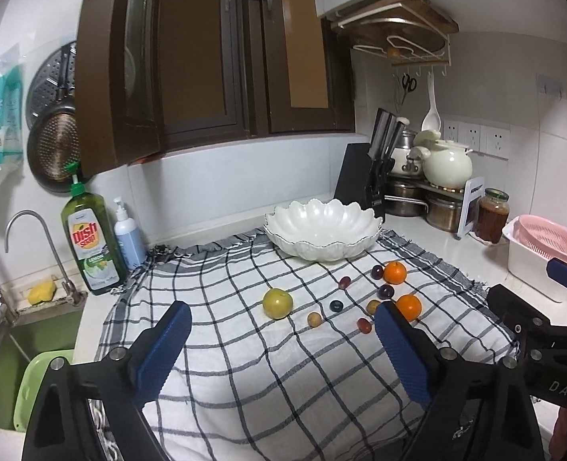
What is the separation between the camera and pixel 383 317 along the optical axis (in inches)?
3.99

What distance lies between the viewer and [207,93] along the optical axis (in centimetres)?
65.0

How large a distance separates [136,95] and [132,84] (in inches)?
1.25

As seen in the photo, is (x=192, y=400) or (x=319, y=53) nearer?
(x=192, y=400)

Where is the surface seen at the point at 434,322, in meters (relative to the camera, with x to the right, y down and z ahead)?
(0.245, 0.148, 0.324)

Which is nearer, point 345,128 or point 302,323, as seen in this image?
point 302,323

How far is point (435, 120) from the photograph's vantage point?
59.4 cm

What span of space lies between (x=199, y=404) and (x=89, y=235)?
396 millimetres

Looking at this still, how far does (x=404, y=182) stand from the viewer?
0.678 metres

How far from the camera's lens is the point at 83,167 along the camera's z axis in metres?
0.237

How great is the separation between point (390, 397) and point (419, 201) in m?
0.613

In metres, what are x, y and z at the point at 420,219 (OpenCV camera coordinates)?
(0.446, -0.038, 0.713)

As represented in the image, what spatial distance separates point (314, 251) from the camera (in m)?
0.476

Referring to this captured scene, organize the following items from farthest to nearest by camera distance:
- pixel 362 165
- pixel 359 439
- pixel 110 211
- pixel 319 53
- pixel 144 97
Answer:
1. pixel 319 53
2. pixel 362 165
3. pixel 110 211
4. pixel 144 97
5. pixel 359 439

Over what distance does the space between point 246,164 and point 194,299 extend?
1.245 feet

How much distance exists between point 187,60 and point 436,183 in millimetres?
822

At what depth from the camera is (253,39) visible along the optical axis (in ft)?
1.863

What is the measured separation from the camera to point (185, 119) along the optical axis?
649mm

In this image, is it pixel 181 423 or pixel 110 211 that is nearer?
pixel 181 423

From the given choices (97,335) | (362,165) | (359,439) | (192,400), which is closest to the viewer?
(359,439)

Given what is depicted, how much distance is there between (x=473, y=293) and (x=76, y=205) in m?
0.817

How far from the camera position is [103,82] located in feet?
0.680

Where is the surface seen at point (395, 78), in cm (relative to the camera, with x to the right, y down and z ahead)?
(38.9, -52.9, 66.6)
